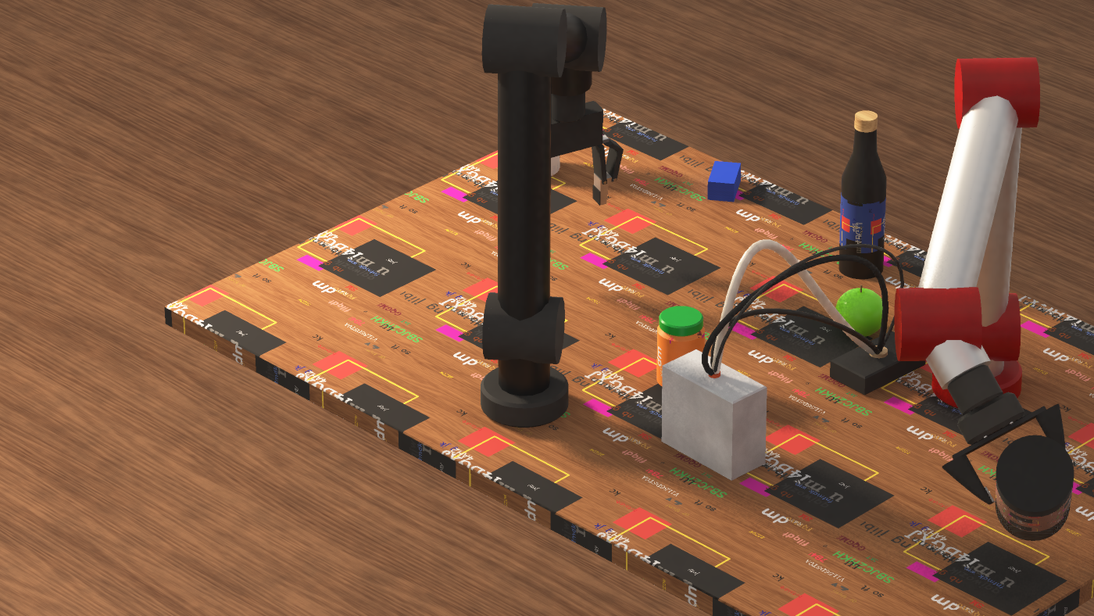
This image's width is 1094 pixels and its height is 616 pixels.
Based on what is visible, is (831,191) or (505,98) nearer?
(505,98)

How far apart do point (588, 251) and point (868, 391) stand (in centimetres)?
52.1

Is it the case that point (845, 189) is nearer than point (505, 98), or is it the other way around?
point (505, 98)

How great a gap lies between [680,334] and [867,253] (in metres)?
0.397

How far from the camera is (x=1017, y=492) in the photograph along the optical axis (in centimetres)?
482.1

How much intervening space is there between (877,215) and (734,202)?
294mm

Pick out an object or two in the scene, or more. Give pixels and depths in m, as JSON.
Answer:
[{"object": "bottle", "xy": [863, 200], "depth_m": 5.661}]

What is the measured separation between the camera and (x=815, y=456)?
5330 mm

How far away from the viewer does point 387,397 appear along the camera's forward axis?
5462mm

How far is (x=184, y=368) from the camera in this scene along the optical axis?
23.367 feet

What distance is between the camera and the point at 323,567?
21.636ft

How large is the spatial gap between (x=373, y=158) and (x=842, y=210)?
220.3 centimetres

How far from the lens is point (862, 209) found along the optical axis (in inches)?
223.12

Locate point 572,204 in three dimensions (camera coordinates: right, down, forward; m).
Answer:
(0.035, -0.143, 5.909)

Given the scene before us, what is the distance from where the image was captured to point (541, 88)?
5216mm

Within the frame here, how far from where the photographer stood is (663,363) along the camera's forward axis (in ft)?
17.884

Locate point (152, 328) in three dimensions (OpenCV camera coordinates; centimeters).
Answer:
(-66.9, 3.5, 723.8)

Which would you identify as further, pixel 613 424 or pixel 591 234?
pixel 591 234
